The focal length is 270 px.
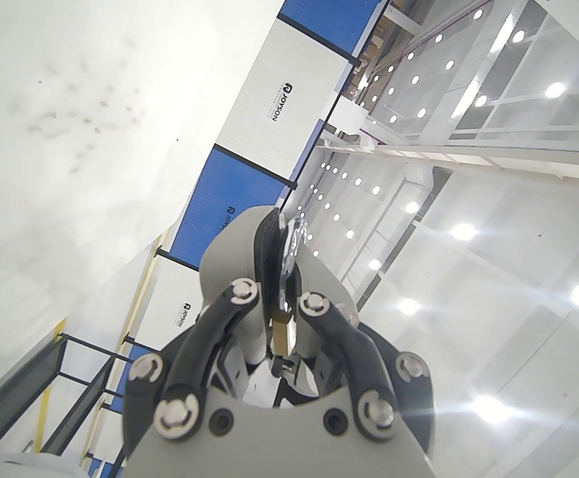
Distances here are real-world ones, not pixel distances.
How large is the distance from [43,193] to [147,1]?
0.132 m

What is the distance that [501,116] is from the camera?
15.283 feet

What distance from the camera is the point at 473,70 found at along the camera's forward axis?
16.553 feet

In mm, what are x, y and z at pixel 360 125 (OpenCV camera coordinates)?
(1667, -2682, 6320)

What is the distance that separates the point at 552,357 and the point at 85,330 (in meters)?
5.795

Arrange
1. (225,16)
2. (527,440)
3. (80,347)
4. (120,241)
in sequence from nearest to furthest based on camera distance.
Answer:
1. (225,16)
2. (120,241)
3. (80,347)
4. (527,440)

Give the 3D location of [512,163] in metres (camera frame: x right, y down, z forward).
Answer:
(3.655, -1.239, 4.299)

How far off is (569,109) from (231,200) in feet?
16.767

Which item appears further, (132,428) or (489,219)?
(489,219)

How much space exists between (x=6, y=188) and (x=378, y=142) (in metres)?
7.568

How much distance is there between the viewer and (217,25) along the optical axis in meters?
0.263

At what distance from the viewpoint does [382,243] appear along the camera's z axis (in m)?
6.524

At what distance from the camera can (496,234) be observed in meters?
4.571

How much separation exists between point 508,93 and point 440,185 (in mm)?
2028

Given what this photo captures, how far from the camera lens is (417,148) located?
568.5cm

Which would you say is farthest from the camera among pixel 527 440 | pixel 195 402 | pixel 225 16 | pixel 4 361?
pixel 527 440

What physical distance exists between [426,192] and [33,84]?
6749mm

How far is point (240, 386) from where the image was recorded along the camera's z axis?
9.4cm

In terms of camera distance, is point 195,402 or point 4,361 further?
point 4,361

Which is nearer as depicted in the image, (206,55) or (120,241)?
(206,55)

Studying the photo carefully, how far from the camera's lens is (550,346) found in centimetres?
372.5

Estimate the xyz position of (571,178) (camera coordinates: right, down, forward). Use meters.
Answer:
(4.242, -0.903, 3.825)

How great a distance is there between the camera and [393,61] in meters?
7.348
